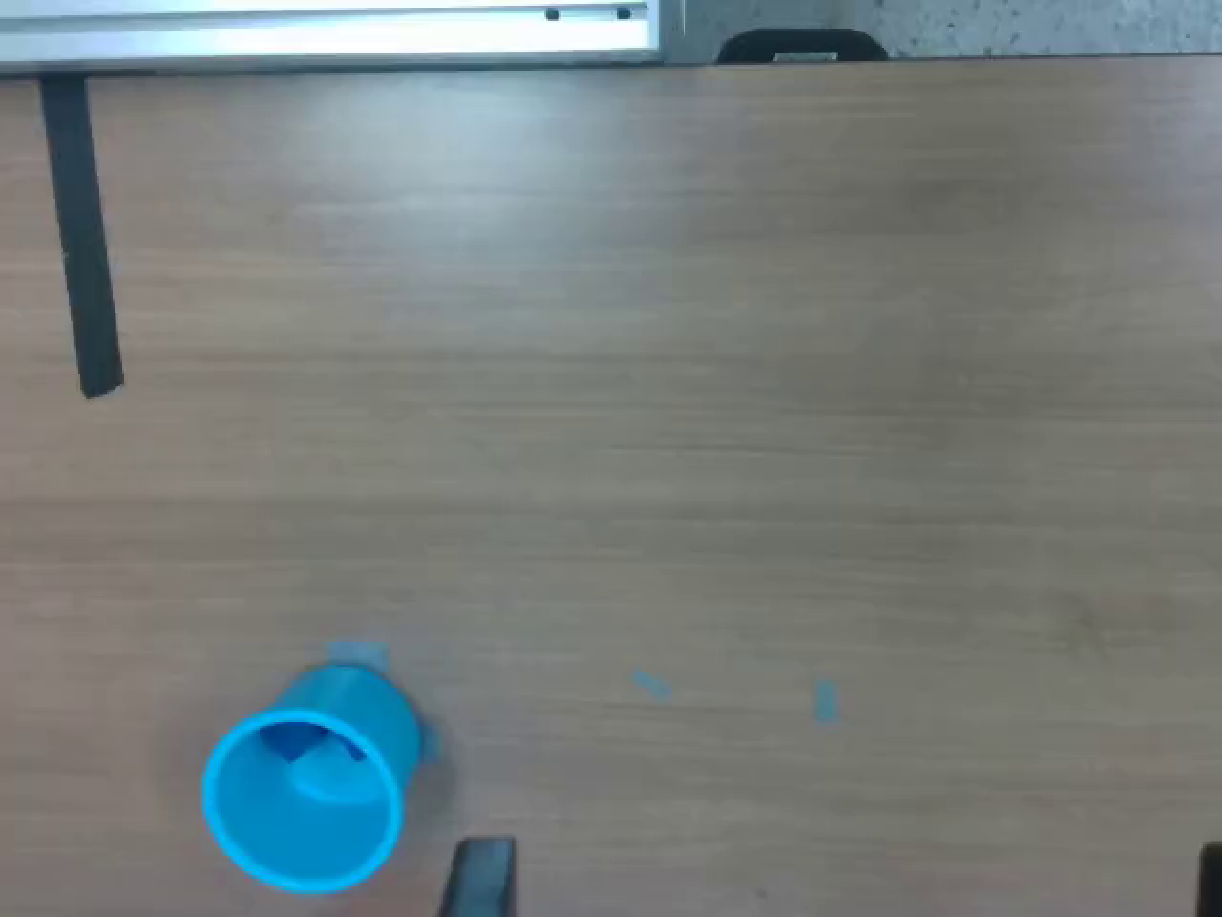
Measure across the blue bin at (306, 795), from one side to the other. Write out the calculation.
Physical span ≈ 9.5 cm
Opposite edges: (268, 710), (383, 862)
Apparent span = √((383 − 268)² + (862 − 710)²) = 191 px
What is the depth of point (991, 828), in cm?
62.9
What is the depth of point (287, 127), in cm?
56.3
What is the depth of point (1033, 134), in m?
0.54
